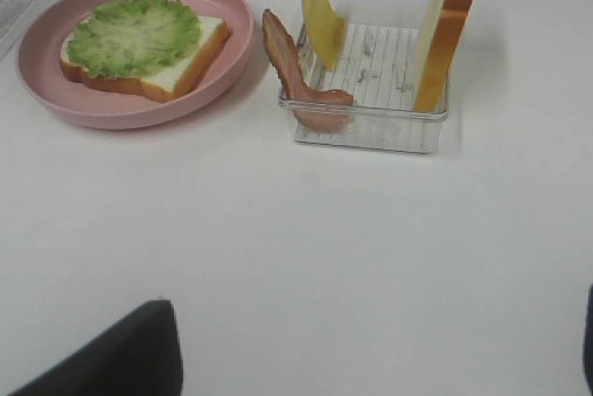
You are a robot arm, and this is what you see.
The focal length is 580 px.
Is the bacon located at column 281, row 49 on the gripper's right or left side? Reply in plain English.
To reach the bacon located at column 281, row 49, the hand has to go left.
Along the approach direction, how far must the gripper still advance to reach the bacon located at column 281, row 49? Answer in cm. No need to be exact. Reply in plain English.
The forward offset of the bacon located at column 281, row 49 from the gripper's fingertips along the tool axis is 36 centimeters.
